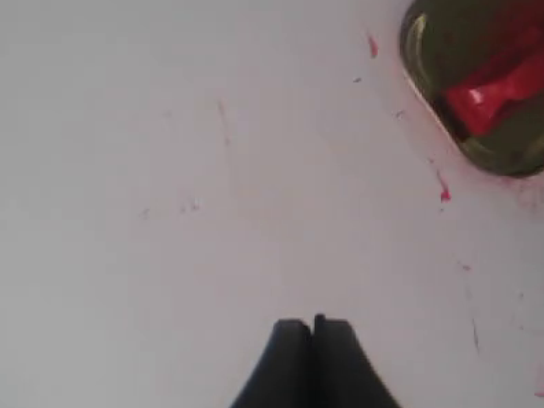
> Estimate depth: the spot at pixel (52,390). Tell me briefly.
27.0 centimetres from the camera.
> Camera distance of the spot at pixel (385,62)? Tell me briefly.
Estimated at 27.3 centimetres.
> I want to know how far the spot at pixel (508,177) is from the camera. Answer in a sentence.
The spot at pixel (508,177) sits about 27.2 centimetres away.
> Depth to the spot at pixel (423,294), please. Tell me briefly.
Roughly 27.3 centimetres from the viewpoint.
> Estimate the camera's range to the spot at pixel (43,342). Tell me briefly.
Around 27.0 centimetres.
